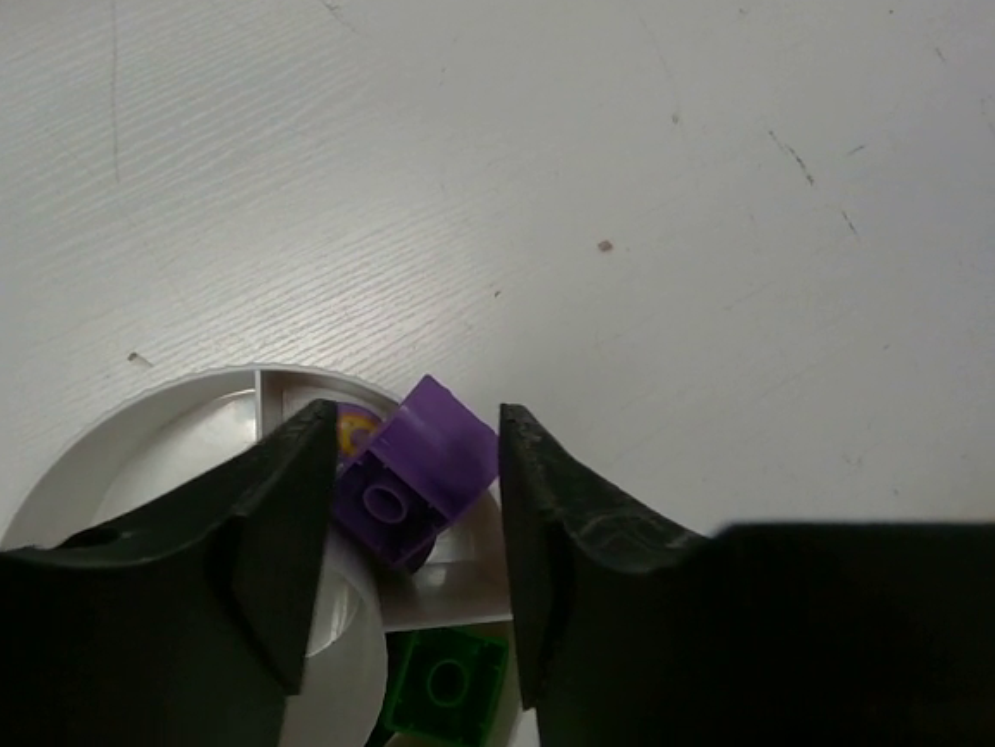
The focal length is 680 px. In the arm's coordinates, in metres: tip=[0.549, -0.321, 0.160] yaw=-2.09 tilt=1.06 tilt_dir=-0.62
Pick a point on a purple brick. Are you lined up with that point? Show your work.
Purple brick: at (413, 471)
Spot straight below the gripper: (402, 421)
Error right in the image ~ 0.003 m
Error up in the image ~ -0.013 m
Image right, in the arm's axes = (cos(yaw), sin(yaw)) = (cos(-2.09), sin(-2.09)) = (-0.496, -0.868)
Image up, in the arm's axes = (-sin(yaw), cos(yaw)) = (0.868, -0.496)
Move = error right * image right + error up * image up = 0.003 * (-0.496, -0.868) + (-0.013) * (0.868, -0.496) = (-0.013, 0.004) m
New position = tip + move = (0.549, -0.321) + (-0.013, 0.004) = (0.536, -0.317) m
Distance to move = sqrt((-0.013)**2 + 0.004**2) = 0.014 m
Lined up (within 0.02 m)? 0.014 < 0.02, so yes
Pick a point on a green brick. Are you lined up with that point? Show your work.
Green brick: at (450, 682)
Spot straight below the gripper: (402, 421)
Error right in the image ~ 0.019 m
Error up in the image ~ -0.076 m
Image right, in the arm's axes = (cos(yaw), sin(yaw)) = (cos(-2.09), sin(-2.09)) = (-0.496, -0.868)
Image up, in the arm's axes = (-sin(yaw), cos(yaw)) = (0.868, -0.496)
Move = error right * image right + error up * image up = 0.019 * (-0.496, -0.868) + (-0.076) * (0.868, -0.496) = (-0.075, 0.021) m
New position = tip + move = (0.549, -0.321) + (-0.075, 0.021) = (0.474, -0.300) m
Distance to move = sqrt((-0.075)**2 + 0.021**2) = 0.078 m
Lined up (within 0.02 m)? 0.078 >= 0.02, so no
